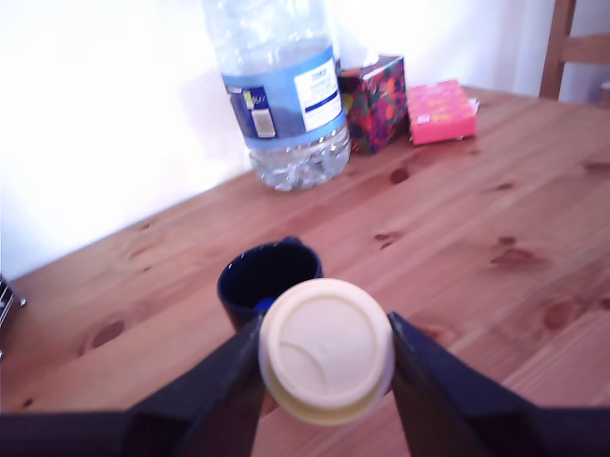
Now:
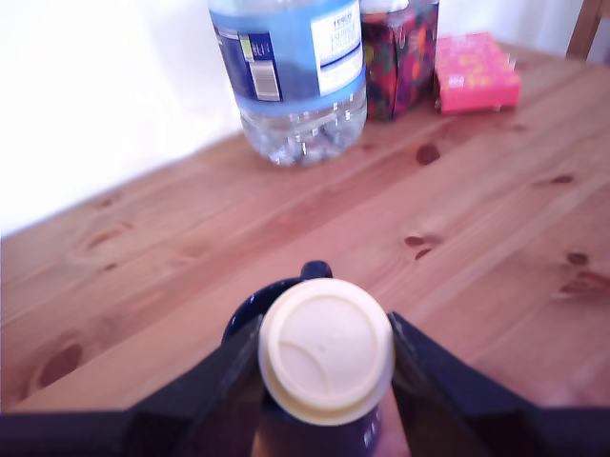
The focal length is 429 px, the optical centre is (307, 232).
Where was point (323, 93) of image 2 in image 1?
[308, 129]
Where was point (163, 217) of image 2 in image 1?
[188, 233]
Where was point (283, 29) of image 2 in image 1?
[274, 83]
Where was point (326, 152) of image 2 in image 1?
[318, 179]
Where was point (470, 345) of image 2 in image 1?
[415, 302]
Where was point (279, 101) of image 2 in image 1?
[275, 137]
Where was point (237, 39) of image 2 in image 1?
[241, 93]
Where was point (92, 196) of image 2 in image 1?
[134, 222]
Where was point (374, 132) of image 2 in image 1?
[358, 163]
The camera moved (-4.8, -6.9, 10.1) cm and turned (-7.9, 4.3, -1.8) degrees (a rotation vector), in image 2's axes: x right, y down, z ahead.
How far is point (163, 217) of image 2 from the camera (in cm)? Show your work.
Match in image 1: (188, 233)
Lens distortion: small
With the camera's turn undone = (188, 233) rotated by (7.9, -4.3, 1.8) degrees = (152, 168)
Disparity in y = 168 - 217 = -49 px
Pixels from centre = 168 - 232 = -64 px
Depth = (focal length × move down - pixels from centre × move ahead) / disparity = (429 × (-6.9) - (-64) × 10.1) / (-49) = (-2960.1 - (-646.4)) / (-49) = -2313.7 / (-49) = 47.2 cm
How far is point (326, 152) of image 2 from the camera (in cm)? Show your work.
Match in image 1: (318, 179)
Lens distortion: small
With the camera's turn undone = (318, 179) rotated by (7.9, -4.3, 1.8) degrees = (288, 117)
Disparity in x = 288 - 326 = -38 px
Pixels from centre = 288 - 307 = -19 px
Depth = (focal length × move right - pixels from centre × move ahead) / disparity = (429 × (-4.8) - (-19) × 10.1) / (-38) = (-2059.2 - (-191.9)) / (-38) = -1867.3 / (-38) = 49.1 cm
